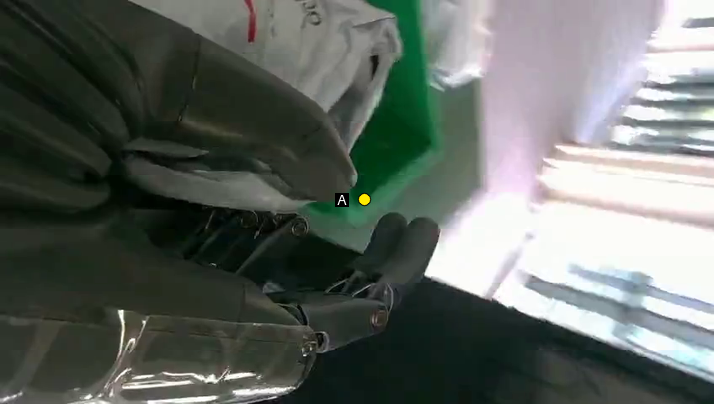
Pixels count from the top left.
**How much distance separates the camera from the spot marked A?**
Somewhere near 77.1 cm.

